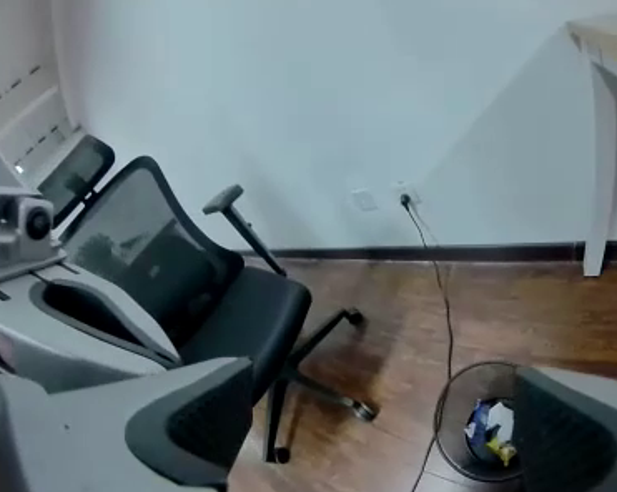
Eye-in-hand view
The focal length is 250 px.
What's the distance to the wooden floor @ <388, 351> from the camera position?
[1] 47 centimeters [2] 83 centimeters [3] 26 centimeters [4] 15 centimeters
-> 2
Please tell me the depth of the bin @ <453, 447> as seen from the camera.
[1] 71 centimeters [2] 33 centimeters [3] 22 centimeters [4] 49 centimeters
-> 4
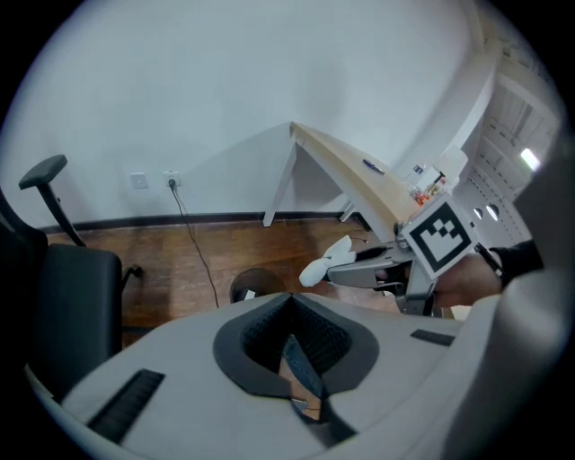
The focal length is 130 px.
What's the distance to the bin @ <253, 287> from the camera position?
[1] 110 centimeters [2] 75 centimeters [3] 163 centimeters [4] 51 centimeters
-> 2
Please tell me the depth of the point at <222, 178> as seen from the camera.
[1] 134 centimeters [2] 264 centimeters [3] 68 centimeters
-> 3
